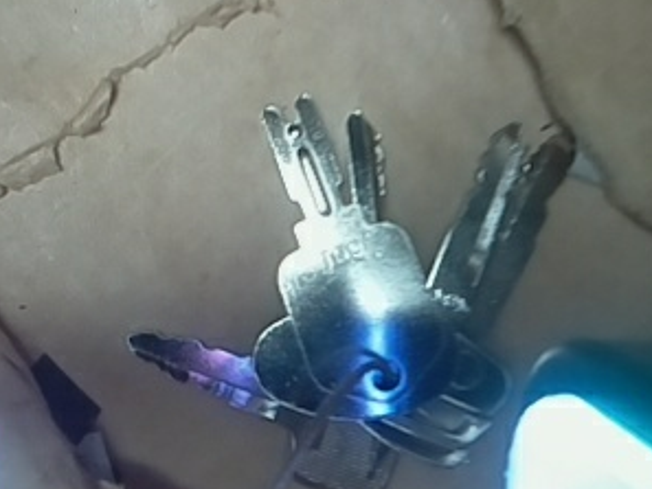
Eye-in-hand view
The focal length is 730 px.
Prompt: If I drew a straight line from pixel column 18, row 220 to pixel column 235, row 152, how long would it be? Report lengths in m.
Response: 0.039

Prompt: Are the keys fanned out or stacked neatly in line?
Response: Fanned out

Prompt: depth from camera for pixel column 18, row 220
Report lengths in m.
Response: 0.117

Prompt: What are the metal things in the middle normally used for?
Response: They are keys, normally used for opening and closing locks.

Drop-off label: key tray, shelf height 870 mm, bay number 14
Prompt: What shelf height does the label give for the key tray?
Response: The label gives a shelf height of 870 mm.

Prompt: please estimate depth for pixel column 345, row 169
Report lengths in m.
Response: 0.126

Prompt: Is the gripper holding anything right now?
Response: No, nothing is clearly seen in its grip.

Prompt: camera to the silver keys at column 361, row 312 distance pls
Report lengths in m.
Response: 0.123

